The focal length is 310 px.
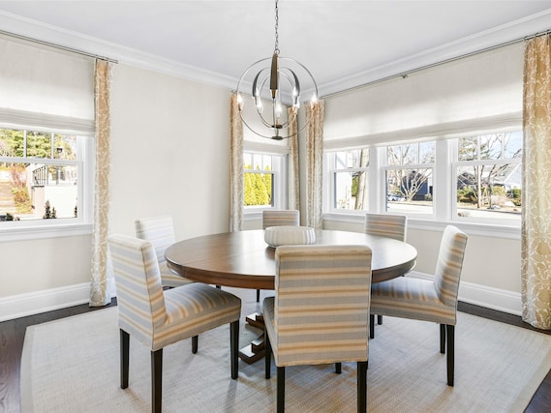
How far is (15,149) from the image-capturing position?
115 inches

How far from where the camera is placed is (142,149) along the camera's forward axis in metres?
3.55

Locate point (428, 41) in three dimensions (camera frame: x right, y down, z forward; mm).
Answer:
(1563, -1695, 3199)

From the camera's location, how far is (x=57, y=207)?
3191mm

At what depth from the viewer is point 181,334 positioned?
1685 mm

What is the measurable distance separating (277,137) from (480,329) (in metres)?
2.35

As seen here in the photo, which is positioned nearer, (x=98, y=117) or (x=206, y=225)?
(x=98, y=117)

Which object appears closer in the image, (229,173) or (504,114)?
(504,114)

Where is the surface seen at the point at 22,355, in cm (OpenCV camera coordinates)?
(-180, 106, 220)

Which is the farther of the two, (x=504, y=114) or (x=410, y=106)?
(x=410, y=106)

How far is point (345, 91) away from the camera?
439 cm

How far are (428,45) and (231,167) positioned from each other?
2687 mm

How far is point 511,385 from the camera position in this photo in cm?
189

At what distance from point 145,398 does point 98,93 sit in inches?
111

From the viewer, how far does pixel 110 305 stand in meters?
3.19

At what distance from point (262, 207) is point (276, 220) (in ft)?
4.64

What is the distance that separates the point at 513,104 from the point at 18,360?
4604 millimetres

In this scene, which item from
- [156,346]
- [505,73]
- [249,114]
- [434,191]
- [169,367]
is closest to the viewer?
[156,346]

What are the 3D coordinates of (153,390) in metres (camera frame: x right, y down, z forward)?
(-0.62, 0.93, 1.57)

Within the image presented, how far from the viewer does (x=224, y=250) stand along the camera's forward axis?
213cm

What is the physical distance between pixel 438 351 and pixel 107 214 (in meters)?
3.22

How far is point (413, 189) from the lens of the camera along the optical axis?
3905 millimetres

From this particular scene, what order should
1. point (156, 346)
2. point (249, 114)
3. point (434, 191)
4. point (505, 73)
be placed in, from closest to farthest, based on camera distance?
point (156, 346)
point (505, 73)
point (434, 191)
point (249, 114)
